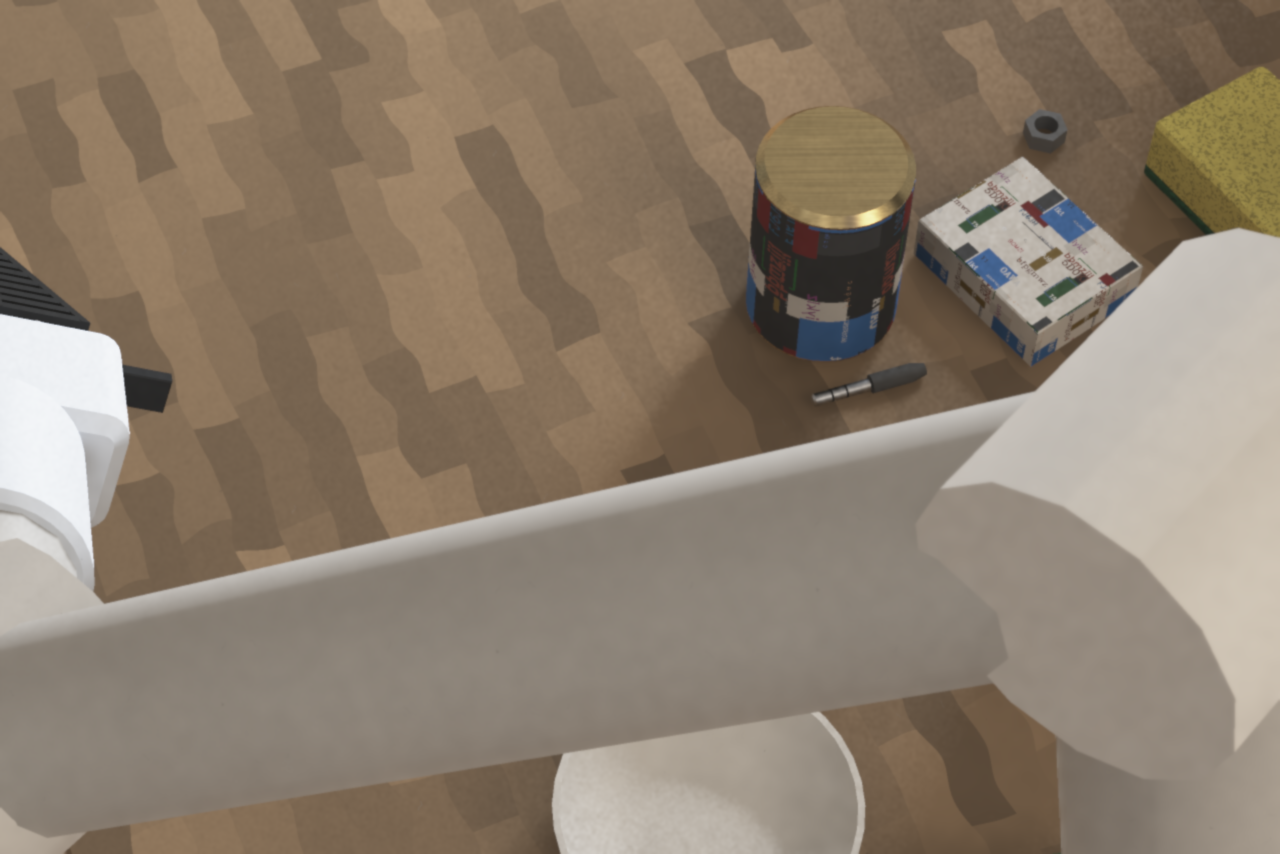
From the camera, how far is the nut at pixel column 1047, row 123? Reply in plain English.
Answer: Somewhere near 1.38 meters.
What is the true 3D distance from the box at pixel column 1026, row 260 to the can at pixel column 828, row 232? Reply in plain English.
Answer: Somewhere around 0.14 meters.
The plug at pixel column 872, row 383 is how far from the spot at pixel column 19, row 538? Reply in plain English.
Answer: That's roughly 0.61 meters.
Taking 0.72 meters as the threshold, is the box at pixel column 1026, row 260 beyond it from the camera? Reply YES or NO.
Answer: YES
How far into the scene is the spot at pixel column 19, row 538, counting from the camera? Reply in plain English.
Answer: I'd say 0.75 meters.
